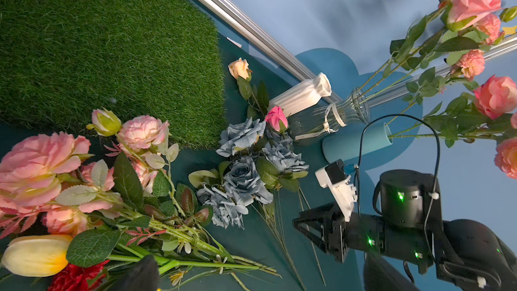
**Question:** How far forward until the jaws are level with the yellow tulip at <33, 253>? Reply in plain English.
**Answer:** Projected onto the approach axis, the distance from the fingertips to the yellow tulip at <33, 253> comes to 4.9 centimetres.

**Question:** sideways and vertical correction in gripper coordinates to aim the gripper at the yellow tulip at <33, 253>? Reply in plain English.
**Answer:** Aligning the claw with the yellow tulip at <33, 253> in the end effector's frame takes 18.8 centimetres to the left and 6.8 centimetres down.

